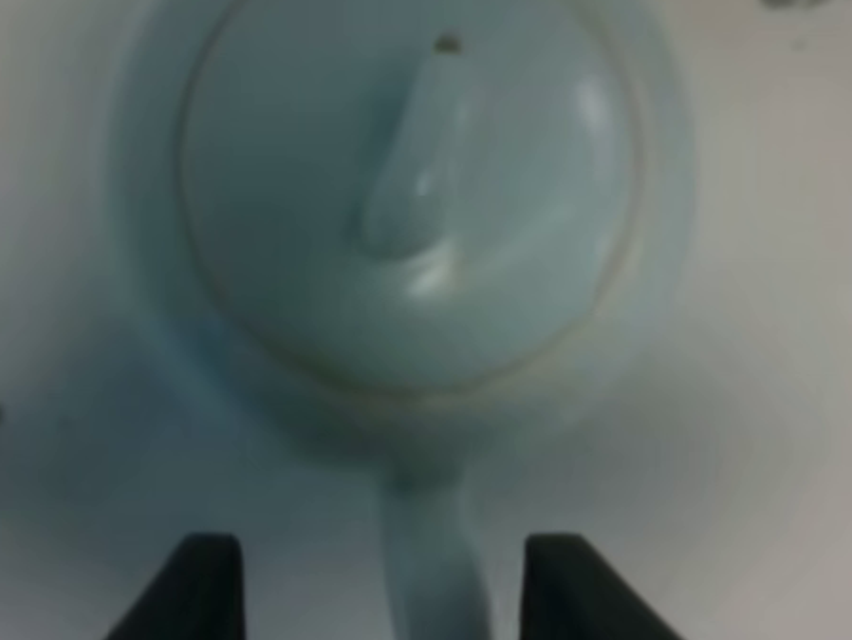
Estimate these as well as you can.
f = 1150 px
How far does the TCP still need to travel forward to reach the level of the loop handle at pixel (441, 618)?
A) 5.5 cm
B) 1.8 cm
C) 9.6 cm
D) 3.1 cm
A) 5.5 cm
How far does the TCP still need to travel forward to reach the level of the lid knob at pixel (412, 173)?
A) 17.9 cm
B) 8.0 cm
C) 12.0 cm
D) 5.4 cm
B) 8.0 cm
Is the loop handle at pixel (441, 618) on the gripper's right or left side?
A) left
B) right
B) right
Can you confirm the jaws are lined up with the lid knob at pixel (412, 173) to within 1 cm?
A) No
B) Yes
A) No
